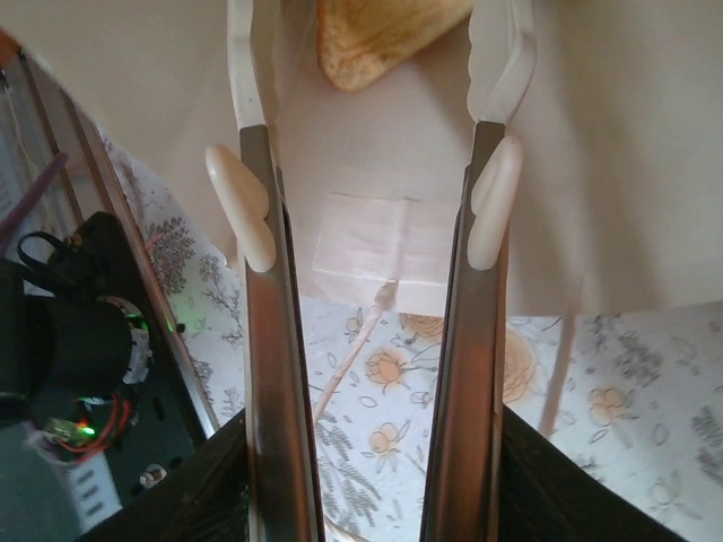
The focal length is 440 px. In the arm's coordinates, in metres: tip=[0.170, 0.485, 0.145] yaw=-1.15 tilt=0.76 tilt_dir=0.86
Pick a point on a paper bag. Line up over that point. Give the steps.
Paper bag: pixel (618, 123)
Going straight down, the gripper lands at: (473, 389)
Gap right in the image ≈ 0.076 m
Gap up in the image ≈ 0.117 m
Image right, in the arm's axes = (cos(yaw), sin(yaw)) = (cos(-1.15), sin(-1.15)) = (0.408, -0.913)
Image up, in the arm's axes = (-sin(yaw), cos(yaw)) = (0.913, 0.408)
Move = gap right * image right + gap up * image up = 0.076 * (0.408, -0.913) + 0.117 * (0.913, 0.408) = (0.138, -0.022) m
Goal = tip + move = (0.170, 0.485) + (0.138, -0.022) = (0.308, 0.463) m
Length of the move = sqrt(0.138^2 + (-0.022)^2) = 0.140 m
Lined up to begin with (within 0.02 m)? 0.140 >= 0.02, so no
